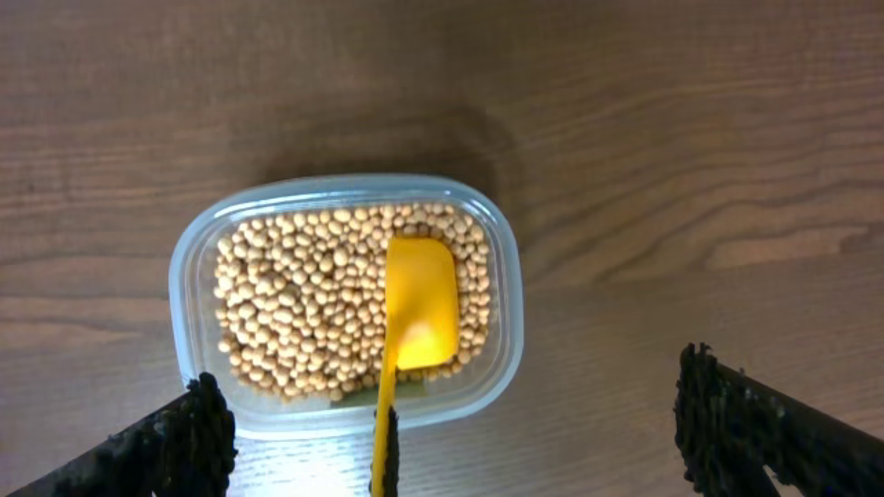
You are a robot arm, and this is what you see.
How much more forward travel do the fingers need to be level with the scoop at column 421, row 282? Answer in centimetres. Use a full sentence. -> Depth-wise, along the approach, the scoop at column 421, row 282 lies in front of the fingers by 11.3 cm.
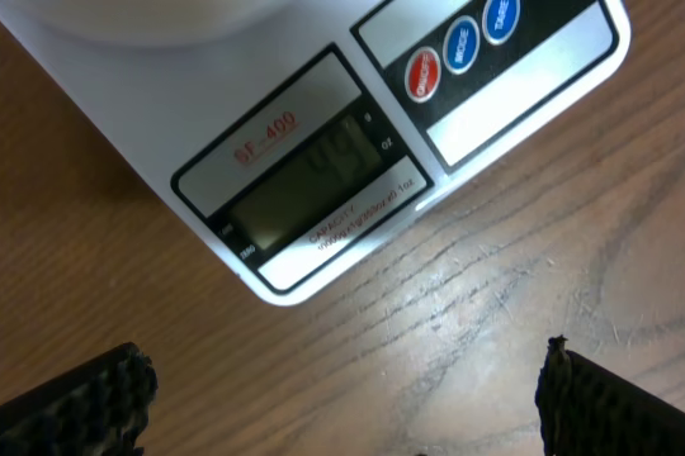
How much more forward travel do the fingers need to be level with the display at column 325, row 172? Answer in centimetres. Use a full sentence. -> Depth-wise, along the approach, the display at column 325, row 172 lies in front of the fingers by 5.9 cm.
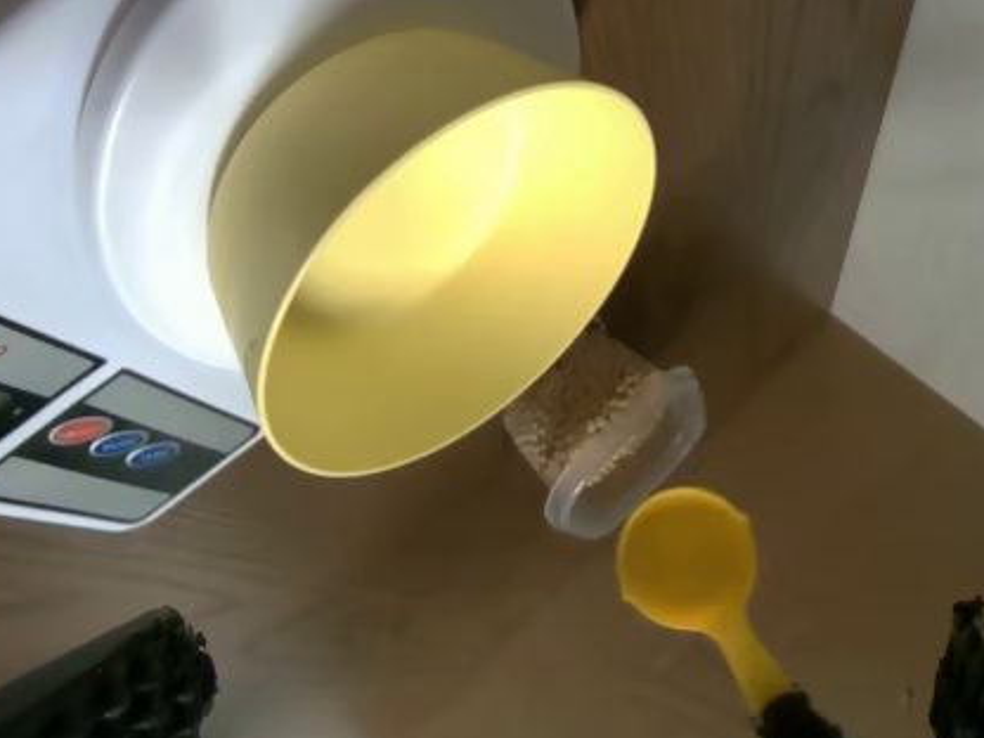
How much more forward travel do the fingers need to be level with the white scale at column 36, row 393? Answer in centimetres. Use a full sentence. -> Depth-wise, along the approach, the white scale at column 36, row 393 lies in front of the fingers by 10.5 cm.
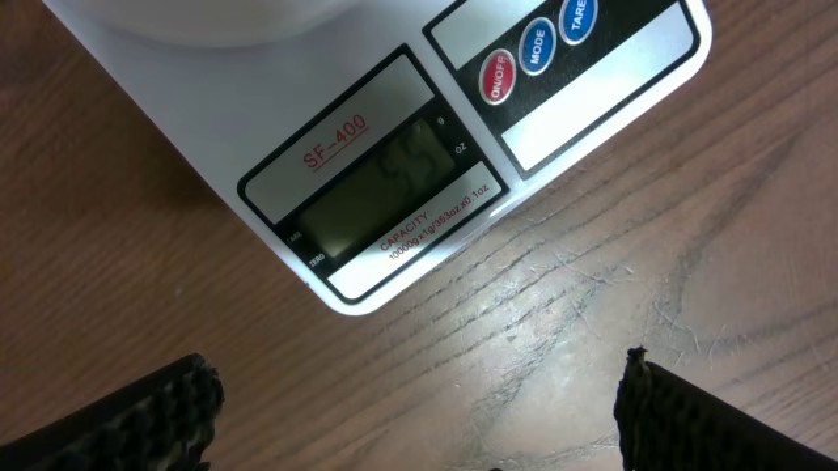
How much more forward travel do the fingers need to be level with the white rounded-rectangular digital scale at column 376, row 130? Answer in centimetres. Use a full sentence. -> Depth-wise, along the approach, the white rounded-rectangular digital scale at column 376, row 130 lies in front of the fingers by 6.0 cm.
